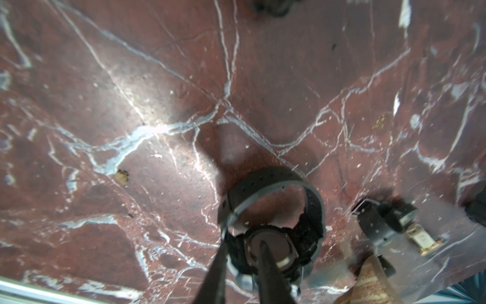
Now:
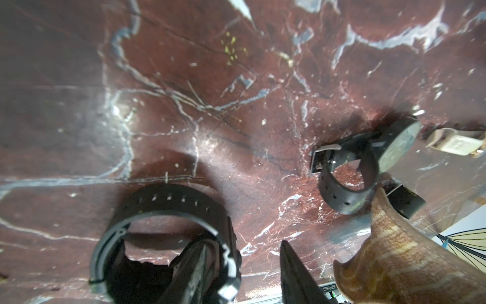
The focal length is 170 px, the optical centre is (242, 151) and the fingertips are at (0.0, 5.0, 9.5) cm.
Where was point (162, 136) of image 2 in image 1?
[318, 142]
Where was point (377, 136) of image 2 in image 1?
[396, 207]
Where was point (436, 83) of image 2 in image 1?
[427, 192]
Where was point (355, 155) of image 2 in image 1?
[380, 214]
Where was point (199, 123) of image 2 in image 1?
[338, 146]
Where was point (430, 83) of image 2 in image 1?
[425, 191]
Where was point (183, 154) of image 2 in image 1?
[315, 159]
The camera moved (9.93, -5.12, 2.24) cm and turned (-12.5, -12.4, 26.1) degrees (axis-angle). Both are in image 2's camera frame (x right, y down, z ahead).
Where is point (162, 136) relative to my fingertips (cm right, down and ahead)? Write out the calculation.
Match in image 1: (318, 142)
Lens distortion: small
Corrected for the turn = (318, 142) rotated by (12.5, 12.4, -26.1) degrees = (349, 52)
Disparity in x = 349 − 162 = 187 px
Pixels from centre = 349 − 242 = 107 px
Depth = (focal length × move right − pixels from centre × move ahead) ÷ disparity = (170 × 9.93 − 107 × 2.24) ÷ 187 = (1688.1 − 239.68) ÷ 187 = 1448.42 ÷ 187 = 7.7 cm
Right of the camera = (x − centre x) × depth ÷ focal length = (162 − 242) × 7.7 ÷ 170 = -3.6 cm
Down from the camera = (y − centre y) × depth ÷ focal length = (136 − 151) × 7.7 ÷ 170 = -0.7 cm
Offset = (right, down, depth) − fingertips = (-3.6, -0.7, 7.7) − (0.0, 5.0, 9.5) = (-3.6, -5.7, -1.8) cm
Between the fingers? no
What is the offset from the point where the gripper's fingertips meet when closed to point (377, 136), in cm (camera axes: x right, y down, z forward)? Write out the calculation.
Match in image 1: (396, 207)
Lens distortion: small
Corrected for the turn = (396, 207) rotated by (12.5, 12.4, -26.1) degrees = (483, 77)
Disparity in x = 483 − 377 = 106 px
Pixels from centre = 483 − 242 = 241 px
Depth = (focal length × move right − pixels from centre × move ahead) ÷ disparity = (170 × 9.93 − 241 × 2.24) ÷ 106 = (1688.1 − 539.84) ÷ 106 = 1148.26 ÷ 106 = 10.8 cm
Right of the camera = (x − centre x) × depth ÷ focal length = (377 − 242) × 10.8 ÷ 170 = 8.6 cm
Down from the camera = (y − centre y) × depth ÷ focal length = (136 − 151) × 10.8 ÷ 170 = -1.0 cm
Offset = (right, down, depth) − fingertips = (8.6, -1.0, 10.8) − (0.0, 5.0, 9.5) = (8.6, -6.0, 1.3) cm
Between the fingers? no
